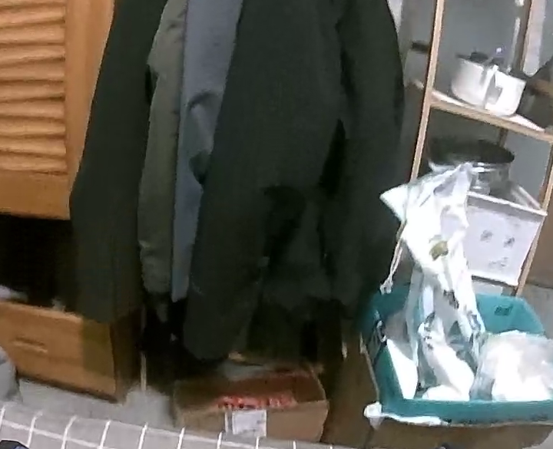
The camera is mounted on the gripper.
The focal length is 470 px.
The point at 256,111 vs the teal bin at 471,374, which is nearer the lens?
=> The point at 256,111
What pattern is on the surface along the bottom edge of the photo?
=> A grid of white lines
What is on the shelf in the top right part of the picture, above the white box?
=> It is a white pot or similar container.
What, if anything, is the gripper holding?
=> The gripper isn't seen holding anything.
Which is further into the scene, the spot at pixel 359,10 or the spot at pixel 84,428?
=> The spot at pixel 359,10
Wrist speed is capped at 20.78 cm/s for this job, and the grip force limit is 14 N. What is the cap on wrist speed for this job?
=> The wrist speed is capped at 20.78 cm/s.
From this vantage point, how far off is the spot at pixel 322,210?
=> Roughly 72.2cm
